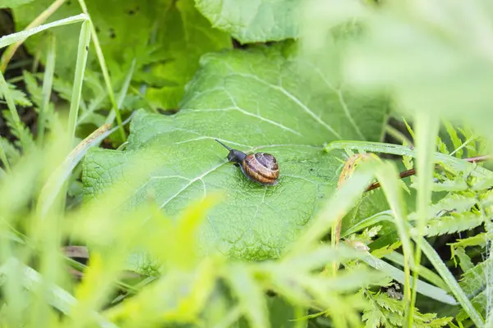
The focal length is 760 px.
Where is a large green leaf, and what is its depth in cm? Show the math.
Location: (244, 125)
Edge pixels: (86, 193), (384, 105)
Apparent span = √((384 - 86)² + (193 - 105)²) = 311 px
Real span ≈ 17.5 cm
Distance = focal length × real span / apparent span = 760 × 17.5 / 311 = 42.8 cm
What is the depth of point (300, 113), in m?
0.481
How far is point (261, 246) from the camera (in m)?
0.373
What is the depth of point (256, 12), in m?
0.476
